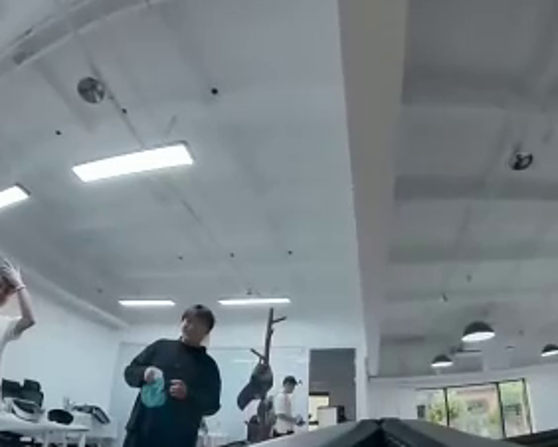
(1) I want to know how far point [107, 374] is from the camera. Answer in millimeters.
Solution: 5389mm
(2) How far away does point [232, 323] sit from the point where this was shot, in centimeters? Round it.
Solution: 561cm
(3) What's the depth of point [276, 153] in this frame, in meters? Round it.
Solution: 3.11m
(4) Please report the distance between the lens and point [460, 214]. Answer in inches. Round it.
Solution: 129in
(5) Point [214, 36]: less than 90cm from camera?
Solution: No
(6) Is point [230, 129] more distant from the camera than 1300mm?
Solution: Yes
